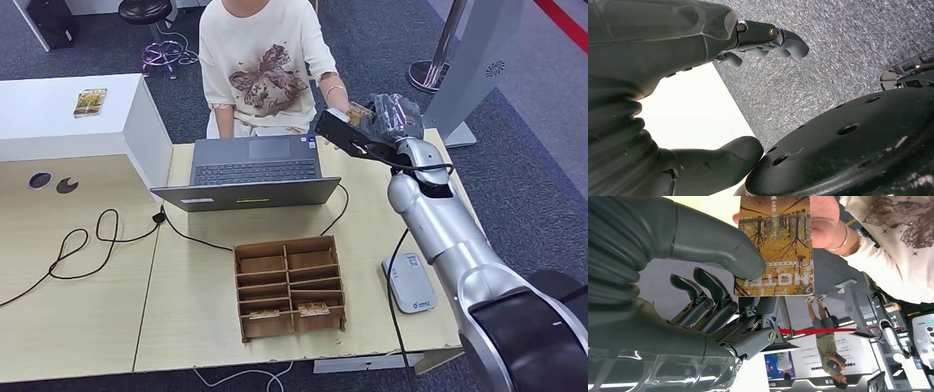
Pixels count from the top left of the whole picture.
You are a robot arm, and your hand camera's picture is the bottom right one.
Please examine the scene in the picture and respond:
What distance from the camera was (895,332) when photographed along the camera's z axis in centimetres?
157.3

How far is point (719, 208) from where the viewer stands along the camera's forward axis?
0.410 metres

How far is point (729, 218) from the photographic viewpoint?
0.442 metres

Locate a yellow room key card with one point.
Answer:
(776, 245)

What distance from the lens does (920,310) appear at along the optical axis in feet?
4.850

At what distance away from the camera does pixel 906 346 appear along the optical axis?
5.030 ft

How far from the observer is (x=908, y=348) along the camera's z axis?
1.523 metres

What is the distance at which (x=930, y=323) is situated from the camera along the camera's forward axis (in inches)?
53.88
